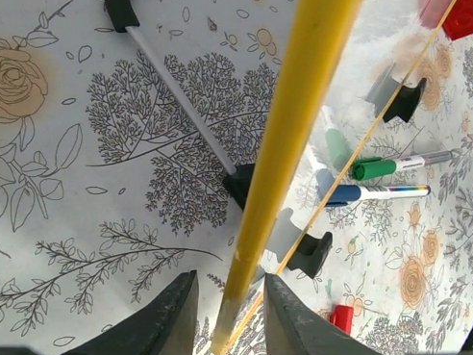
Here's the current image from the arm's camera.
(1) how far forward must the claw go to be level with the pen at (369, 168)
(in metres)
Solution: Approximately 0.134 meters.
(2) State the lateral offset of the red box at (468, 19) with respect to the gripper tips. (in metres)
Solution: 0.208 meters right.
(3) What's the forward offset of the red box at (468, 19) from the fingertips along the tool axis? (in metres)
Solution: Approximately 0.294 meters.
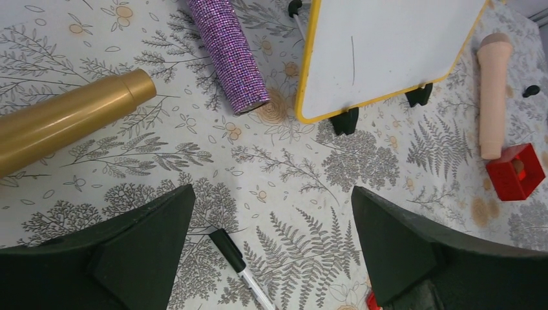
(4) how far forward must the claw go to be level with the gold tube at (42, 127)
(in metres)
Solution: Approximately 0.047 meters.
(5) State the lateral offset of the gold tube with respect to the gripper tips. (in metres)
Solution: 0.148 meters left.
